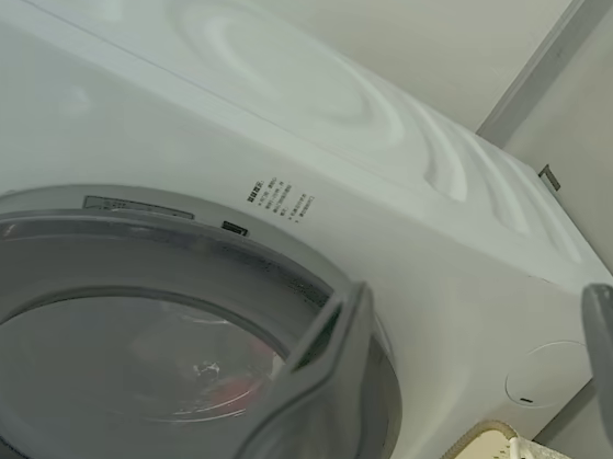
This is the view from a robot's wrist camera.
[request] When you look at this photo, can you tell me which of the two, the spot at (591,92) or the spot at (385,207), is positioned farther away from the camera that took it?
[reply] The spot at (591,92)
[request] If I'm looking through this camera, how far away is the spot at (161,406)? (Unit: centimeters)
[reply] 64.6 centimeters
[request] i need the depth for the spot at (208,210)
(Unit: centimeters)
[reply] 43.2 centimeters
